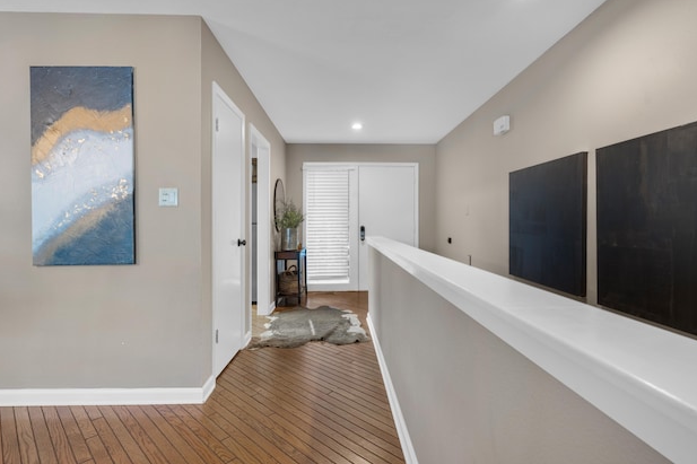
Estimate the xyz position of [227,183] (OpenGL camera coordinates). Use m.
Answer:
(-0.94, 0.38, -2.62)

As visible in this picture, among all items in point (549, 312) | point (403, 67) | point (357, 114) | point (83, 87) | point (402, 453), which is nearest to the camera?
point (549, 312)

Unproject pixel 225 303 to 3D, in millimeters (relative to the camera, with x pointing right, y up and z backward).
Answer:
(-936, -542, -2540)

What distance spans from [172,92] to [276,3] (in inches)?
32.3

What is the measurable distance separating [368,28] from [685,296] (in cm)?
220

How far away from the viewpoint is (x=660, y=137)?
5.09 feet

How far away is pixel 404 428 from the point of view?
5.38 ft

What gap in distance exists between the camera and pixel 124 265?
207 centimetres

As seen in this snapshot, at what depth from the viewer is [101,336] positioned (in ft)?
6.78

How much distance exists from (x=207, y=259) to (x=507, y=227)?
254 cm

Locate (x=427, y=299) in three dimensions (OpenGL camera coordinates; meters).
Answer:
(0.29, -0.25, -1.23)

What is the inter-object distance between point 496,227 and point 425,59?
1695 mm

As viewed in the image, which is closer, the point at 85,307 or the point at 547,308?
the point at 547,308

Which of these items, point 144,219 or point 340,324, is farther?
point 340,324

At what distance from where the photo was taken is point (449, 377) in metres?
0.99

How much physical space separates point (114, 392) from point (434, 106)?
3.71 m

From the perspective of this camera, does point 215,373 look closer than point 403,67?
Yes

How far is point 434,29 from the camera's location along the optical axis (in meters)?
2.22

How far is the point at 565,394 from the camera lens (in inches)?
18.6

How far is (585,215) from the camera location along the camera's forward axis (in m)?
2.06

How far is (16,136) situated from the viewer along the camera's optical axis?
2.05 meters

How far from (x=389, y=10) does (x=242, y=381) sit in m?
2.60

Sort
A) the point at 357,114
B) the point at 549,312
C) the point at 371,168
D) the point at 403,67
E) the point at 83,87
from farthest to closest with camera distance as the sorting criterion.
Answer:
the point at 371,168 > the point at 357,114 > the point at 403,67 > the point at 83,87 > the point at 549,312
